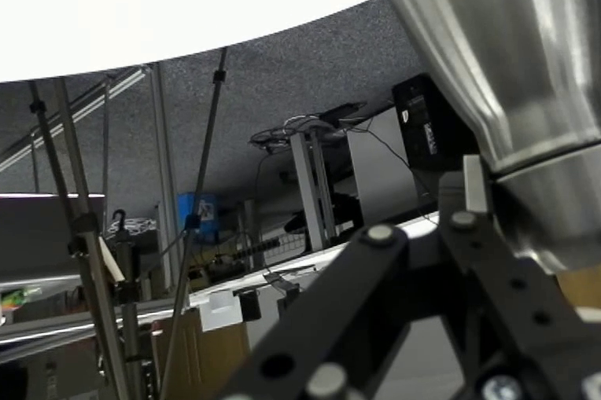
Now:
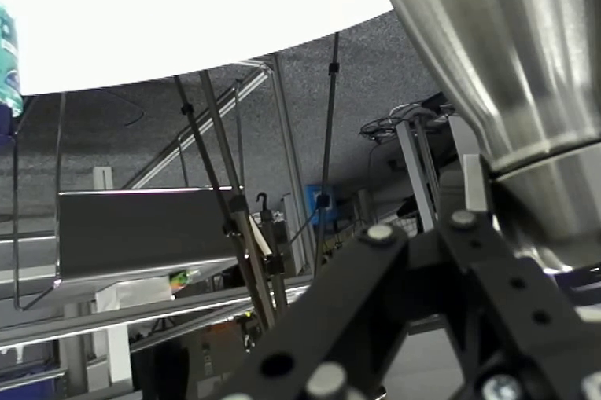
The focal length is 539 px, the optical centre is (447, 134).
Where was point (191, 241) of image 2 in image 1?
[40, 253]
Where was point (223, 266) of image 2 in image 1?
[71, 284]
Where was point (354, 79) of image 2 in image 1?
[246, 86]
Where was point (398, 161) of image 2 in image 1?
[290, 173]
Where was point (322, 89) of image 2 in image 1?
[208, 94]
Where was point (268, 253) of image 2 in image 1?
[120, 278]
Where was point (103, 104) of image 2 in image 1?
out of view
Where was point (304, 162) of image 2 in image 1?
[184, 168]
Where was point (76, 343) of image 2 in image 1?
out of view
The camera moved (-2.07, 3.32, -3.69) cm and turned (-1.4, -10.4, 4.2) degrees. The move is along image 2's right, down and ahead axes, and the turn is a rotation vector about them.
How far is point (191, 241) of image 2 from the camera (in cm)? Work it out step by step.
Same point in image 1: (40, 253)
Lens distortion: small
Corrected for the turn = (40, 253) rotated by (1.4, 10.4, -4.2) degrees = (186, 250)
Parallax in y = 250 - 241 = 9 px, too small to triangulate
Estimated depth ≈ 191.9 cm
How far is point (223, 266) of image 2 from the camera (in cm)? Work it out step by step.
Same point in image 1: (71, 284)
Lens distortion: small
Corrected for the turn = (71, 284) rotated by (1.4, 10.4, -4.2) degrees = (213, 277)
Parallax in y = 277 - 266 = 11 px
Pixels from centre = 277 - 134 = 143 px
Depth = (focal length * move down - pixels from centre * move ahead) / parallax = (539 * 3.32 - 143 * (-3.69)) / 11 = (1789.48 - (-527.67)) / 11 = 2317.15 / 11 = 210.7 cm
